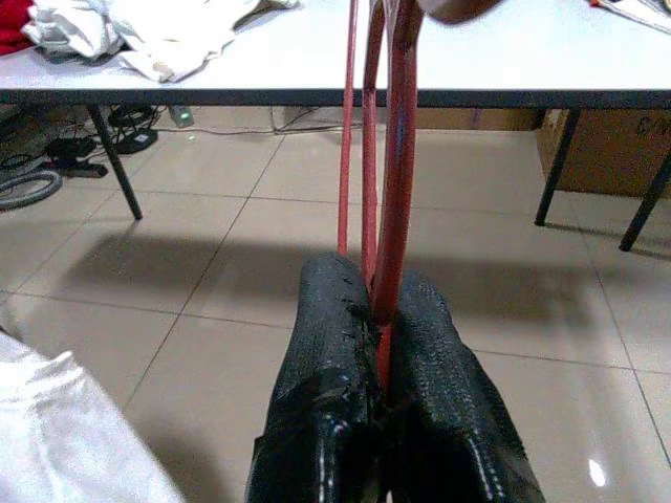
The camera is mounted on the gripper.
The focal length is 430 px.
Compute the depth of point (327, 314) in camera coordinates. Report lengths in centimetres. -> 6.7 cm
Which is the more faraway one, point (231, 326) or point (318, 269)? -> point (231, 326)
What's the camera depth reading for point (294, 75)? Report lengths in centimetres. -> 43.4 cm
